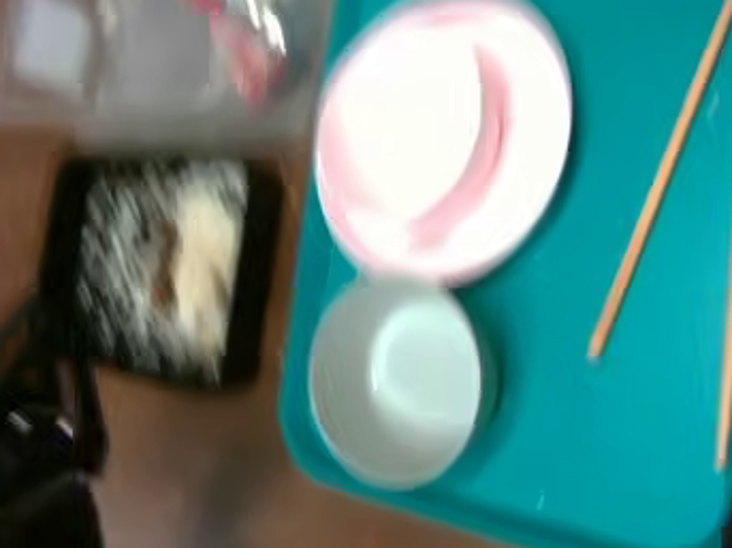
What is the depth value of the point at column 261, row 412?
The camera is 20.6 inches from the point at column 261, row 412.

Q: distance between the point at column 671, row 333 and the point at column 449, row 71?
~7.4 inches

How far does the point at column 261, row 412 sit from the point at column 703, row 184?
13.4 inches or so.

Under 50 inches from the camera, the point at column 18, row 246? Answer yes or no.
Yes

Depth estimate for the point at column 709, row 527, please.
12.9 inches from the camera.

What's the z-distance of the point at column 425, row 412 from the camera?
It's about 16.9 inches away.

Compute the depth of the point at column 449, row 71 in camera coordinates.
Looks like 15.4 inches.

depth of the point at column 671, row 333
I'd estimate 13.7 inches.

